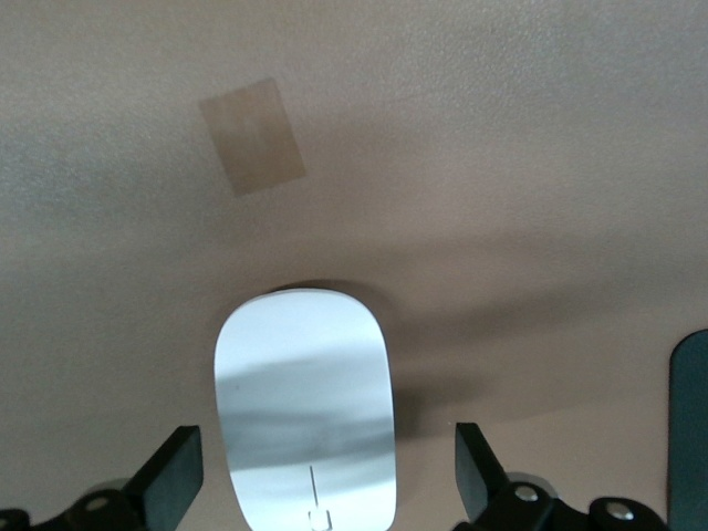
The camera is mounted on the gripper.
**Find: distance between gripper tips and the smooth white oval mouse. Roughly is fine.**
Around 1 inch.

